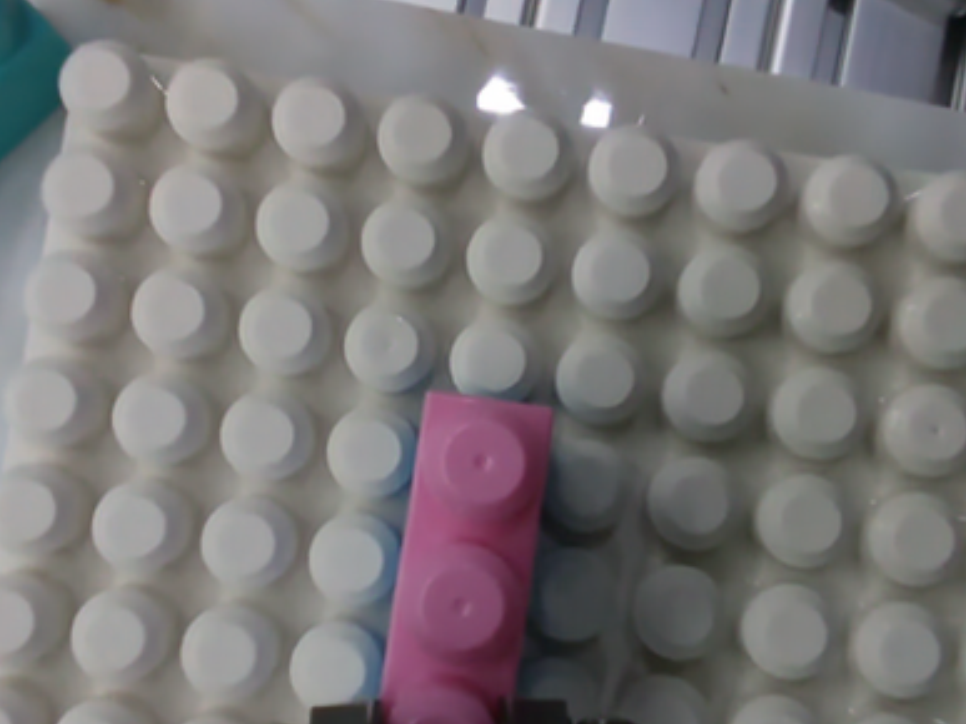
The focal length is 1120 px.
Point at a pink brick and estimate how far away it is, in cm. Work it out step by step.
Location: (460, 607)
Edge pixels: (400, 572), (528, 591)
Apparent size = sqrt((528 - 400)^2 + (591 - 572)^2) = 129 px
Physical size: about 3.0 cm
Distance = focal length * physical size / apparent size = 1120 * 3.0 / 129 = 26.0 cm
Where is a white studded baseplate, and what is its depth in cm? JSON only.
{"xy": [892, 375], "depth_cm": 33.1}
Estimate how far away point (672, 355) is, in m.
0.33
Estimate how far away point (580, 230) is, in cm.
33.6
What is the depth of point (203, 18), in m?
0.38
